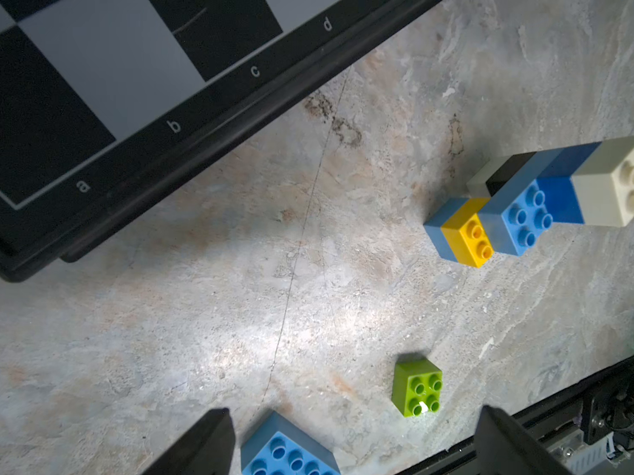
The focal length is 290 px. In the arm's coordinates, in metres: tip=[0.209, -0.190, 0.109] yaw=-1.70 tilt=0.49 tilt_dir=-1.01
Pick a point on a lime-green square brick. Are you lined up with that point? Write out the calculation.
Lime-green square brick: at (419, 377)
Spot straight below the gripper: (294, 316)
Offset right in the image ≈ 0.087 m
Offset up in the image ≈ -0.051 m
Image right, in the arm's axes = (cos(yaw), sin(yaw)) = (cos(-1.70), sin(-1.70)) = (-0.129, -0.992)
Image up, in the arm's axes = (-sin(yaw), cos(yaw)) = (0.992, -0.129)
Move = offset right × image right + offset up × image up = 0.087 × (-0.129, -0.992) + (-0.051) × (0.992, -0.129) = (-0.062, -0.080) m
Target = tip + move = (0.209, -0.190) + (-0.062, -0.080) = (0.147, -0.270) m
Distance to move = √((-0.062)² + (-0.080)²) = 0.101 m
Lined up (within 0.02 m)? 0.101 ≥ 0.02, so no
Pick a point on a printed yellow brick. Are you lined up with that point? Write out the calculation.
Printed yellow brick: at (464, 232)
Spot straight below the gripper: (294, 316)
Offset right in the image ≈ 0.103 m
Offset up in the image ≈ 0.051 m
Image right, in the arm's axes = (cos(yaw), sin(yaw)) = (cos(-1.70), sin(-1.70)) = (-0.129, -0.992)
Image up, in the arm's axes = (-sin(yaw), cos(yaw)) = (0.992, -0.129)
Move = offset right × image right + offset up × image up = 0.103 × (-0.129, -0.992) + 0.051 × (0.992, -0.129) = (0.037, -0.109) m
Target = tip + move = (0.209, -0.190) + (0.037, -0.109) = (0.246, -0.299) m
Distance to move = √(0.037² + (-0.109)²) = 0.115 m
Lined up (within 0.02 m)? 0.115 ≥ 0.02, so no
